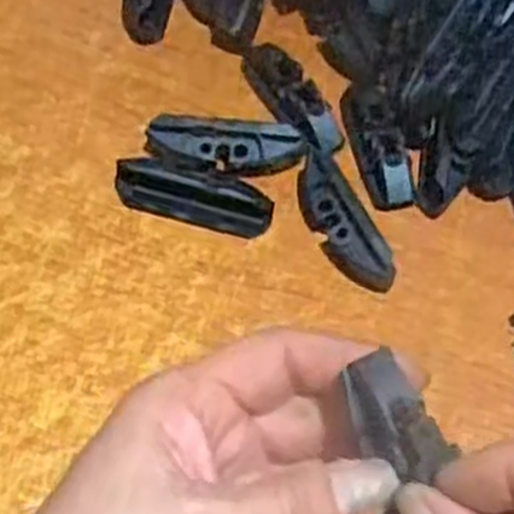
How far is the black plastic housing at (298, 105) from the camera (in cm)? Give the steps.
Edges: (253, 46), (335, 152)
Physical size ≈ 6.5 cm
Apparent size = √((335 − 253)² + (152 − 46)²) = 134 px
Focal length ≈ 940 px
Depth = focal length × physical size ÷ apparent size = 940 × 6.5 ÷ 134 = 45.6 cm
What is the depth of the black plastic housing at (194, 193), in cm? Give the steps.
Edges: (114, 176), (272, 216)
Physical size ≈ 7.4 cm
Apparent size = √((272 − 114)² + (216 − 176)²) = 163 px
Depth = focal length × physical size ÷ apparent size = 940 × 7.4 ÷ 163 = 42.7 cm
